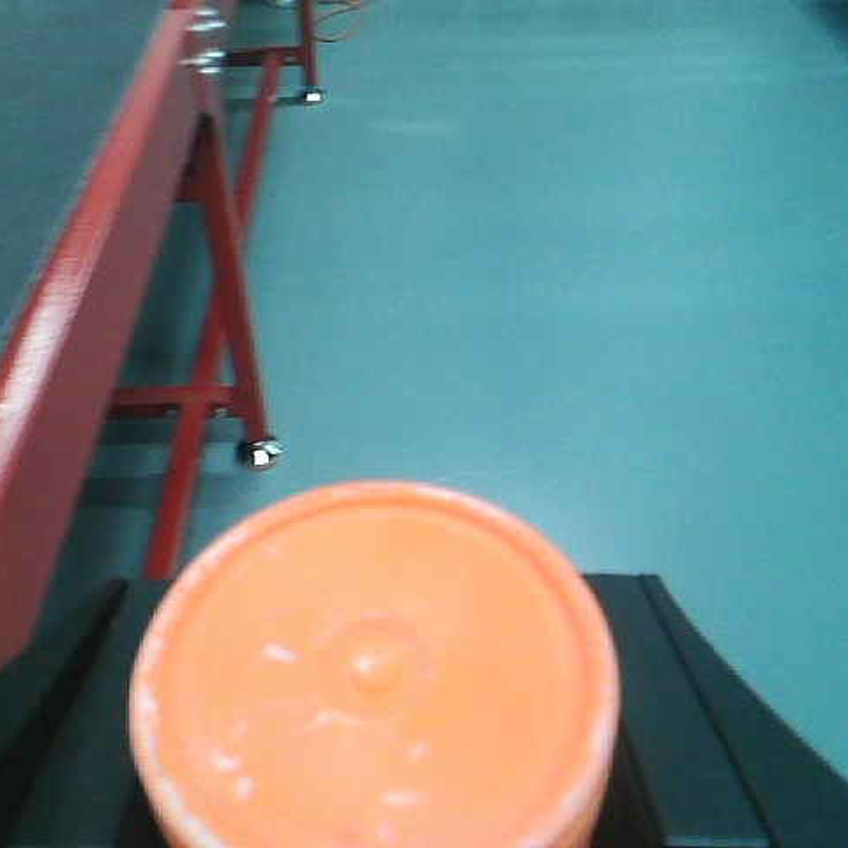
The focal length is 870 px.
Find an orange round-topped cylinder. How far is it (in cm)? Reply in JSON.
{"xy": [375, 679], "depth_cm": 8.8}
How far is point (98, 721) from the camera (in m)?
0.10
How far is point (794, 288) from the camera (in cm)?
182.6
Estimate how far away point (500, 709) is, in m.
0.09
